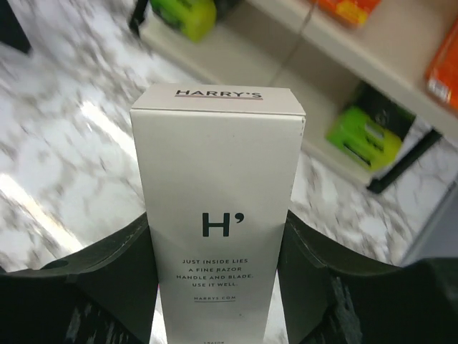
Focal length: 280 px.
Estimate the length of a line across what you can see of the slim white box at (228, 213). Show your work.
Actual size: about 5.5 cm
Endpoints: (147, 213), (286, 213)
Size in the image = 286 - 147 = 139 px
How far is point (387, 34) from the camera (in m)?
0.280
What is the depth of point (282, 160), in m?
0.099
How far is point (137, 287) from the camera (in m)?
0.095
